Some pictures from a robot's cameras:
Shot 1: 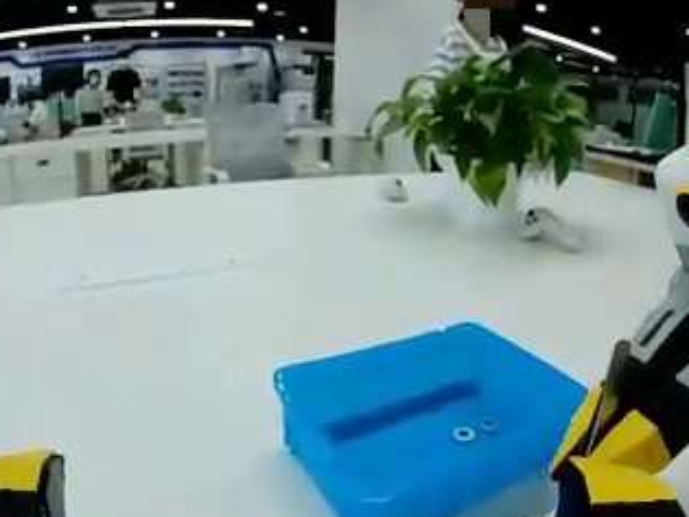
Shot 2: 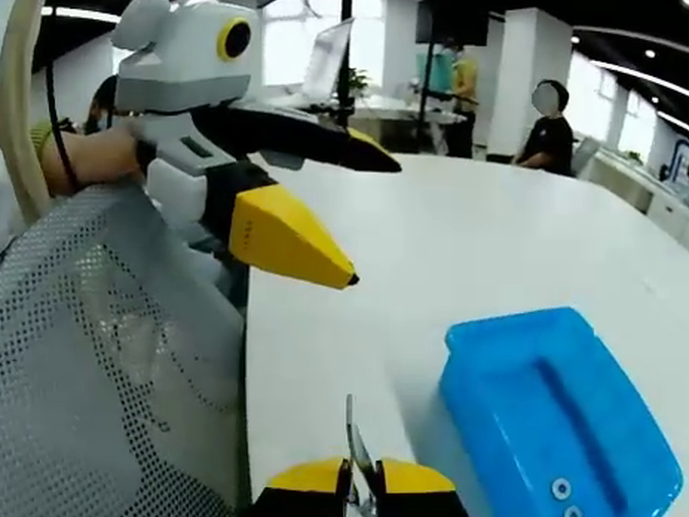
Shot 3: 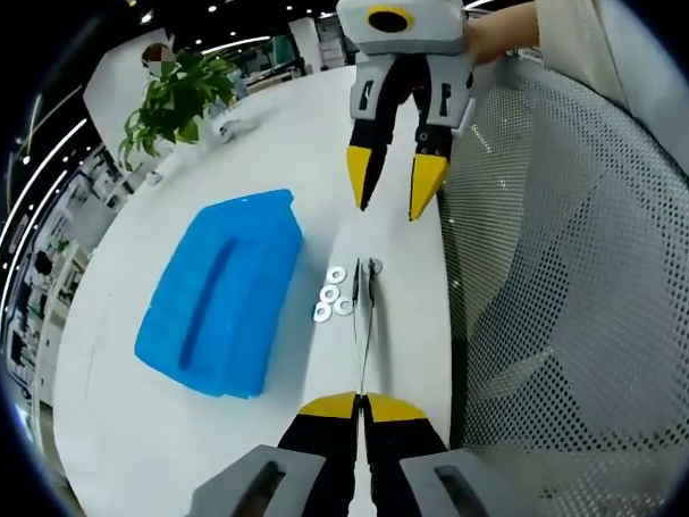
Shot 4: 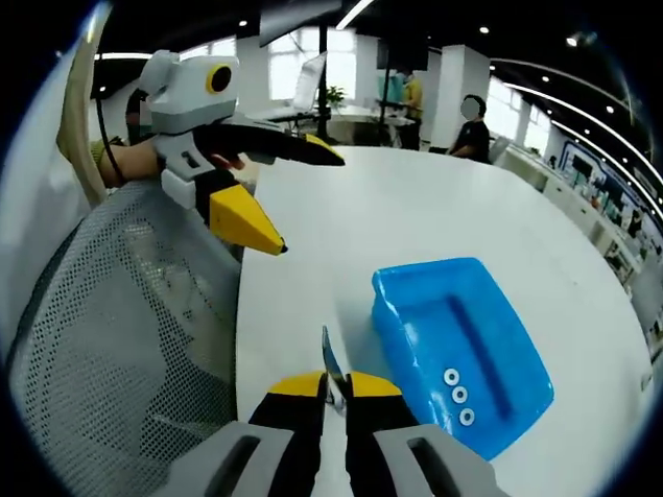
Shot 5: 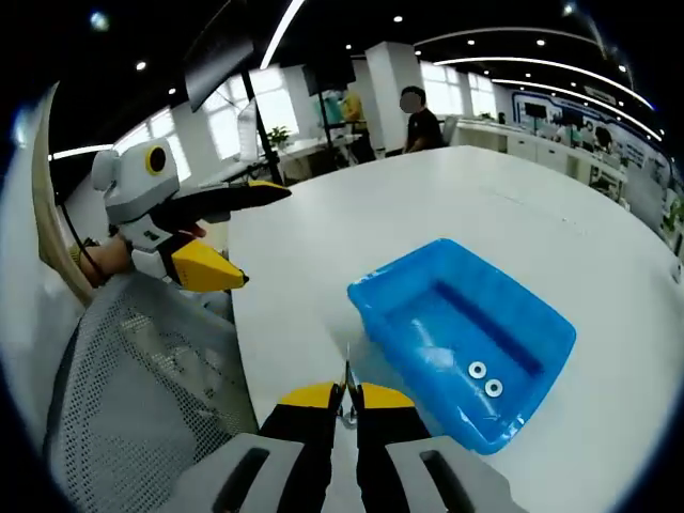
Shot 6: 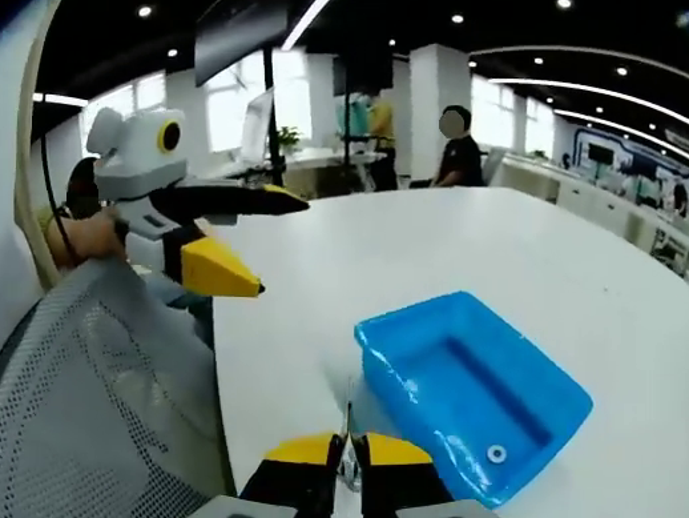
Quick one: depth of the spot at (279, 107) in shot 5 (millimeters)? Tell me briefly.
Depth: 3099 mm.
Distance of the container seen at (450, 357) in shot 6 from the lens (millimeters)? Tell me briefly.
Close to 241 mm.
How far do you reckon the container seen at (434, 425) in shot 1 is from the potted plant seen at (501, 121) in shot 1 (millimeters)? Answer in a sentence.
That's roughly 530 mm.
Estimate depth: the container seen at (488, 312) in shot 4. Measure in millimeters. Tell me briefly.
About 167 mm from the camera.
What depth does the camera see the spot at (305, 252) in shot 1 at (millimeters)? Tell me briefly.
652 mm, roughly.
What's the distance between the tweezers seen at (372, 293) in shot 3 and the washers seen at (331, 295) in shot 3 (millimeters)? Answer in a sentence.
I'd say 32 mm.
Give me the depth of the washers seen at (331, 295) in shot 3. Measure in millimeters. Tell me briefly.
186 mm or so.
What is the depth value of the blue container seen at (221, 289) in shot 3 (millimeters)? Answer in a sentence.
It's roughly 217 mm from the lens.
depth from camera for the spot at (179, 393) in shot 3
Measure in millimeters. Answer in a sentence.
The camera is 159 mm from the spot at (179, 393) in shot 3.
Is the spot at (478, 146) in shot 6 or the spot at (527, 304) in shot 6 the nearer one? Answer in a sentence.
It's the spot at (527, 304) in shot 6.
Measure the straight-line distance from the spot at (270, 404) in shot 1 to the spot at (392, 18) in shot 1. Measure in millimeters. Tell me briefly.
Around 3065 mm.
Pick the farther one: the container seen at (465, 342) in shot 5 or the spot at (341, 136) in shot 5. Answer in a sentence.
It would be the spot at (341, 136) in shot 5.
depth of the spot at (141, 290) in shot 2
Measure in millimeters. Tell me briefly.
Approximately 168 mm.
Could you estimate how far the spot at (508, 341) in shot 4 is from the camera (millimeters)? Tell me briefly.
136 mm or so.
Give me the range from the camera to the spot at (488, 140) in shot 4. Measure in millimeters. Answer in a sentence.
I'd say 1396 mm.
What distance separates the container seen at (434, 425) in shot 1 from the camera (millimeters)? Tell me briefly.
Around 304 mm.
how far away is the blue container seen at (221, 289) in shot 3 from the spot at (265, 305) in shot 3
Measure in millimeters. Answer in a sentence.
It comes to 86 mm.
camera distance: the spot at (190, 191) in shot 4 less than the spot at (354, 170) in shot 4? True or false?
true
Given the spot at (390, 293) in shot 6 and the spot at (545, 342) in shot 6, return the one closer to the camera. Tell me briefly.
The spot at (545, 342) in shot 6.
